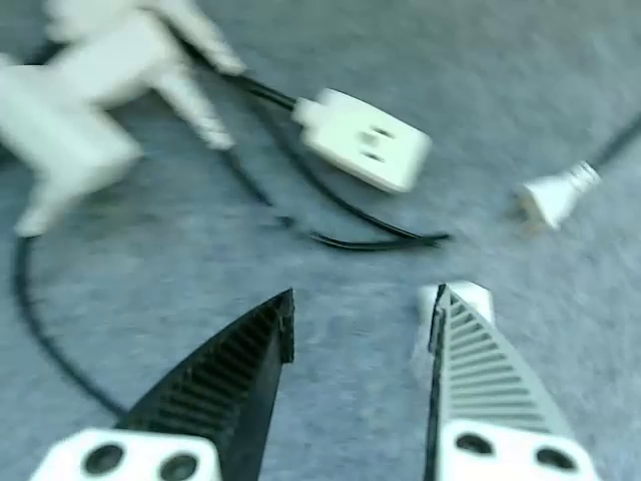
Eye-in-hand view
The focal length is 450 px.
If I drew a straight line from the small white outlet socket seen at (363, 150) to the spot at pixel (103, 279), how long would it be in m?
Approx. 0.135 m.
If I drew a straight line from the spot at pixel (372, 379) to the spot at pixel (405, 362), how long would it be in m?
Approx. 0.019 m.
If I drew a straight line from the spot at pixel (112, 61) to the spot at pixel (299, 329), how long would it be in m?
Approx. 0.142 m.
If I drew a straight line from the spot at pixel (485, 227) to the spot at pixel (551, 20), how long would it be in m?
Approx. 0.101 m.
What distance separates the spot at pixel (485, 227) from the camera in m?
Approx. 0.222 m.
